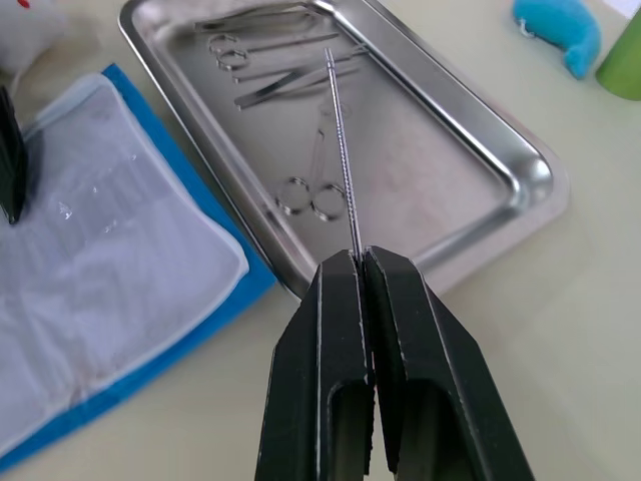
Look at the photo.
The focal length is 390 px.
* **measured distance the point at (362, 458) to the point at (76, 97) (centimetres):** 26.1
* **measured distance the point at (27, 442) to the point at (292, 227) (centimetres):** 15.0
* **measured distance the point at (278, 71) to the point at (183, 87) (centimetres):** 7.4
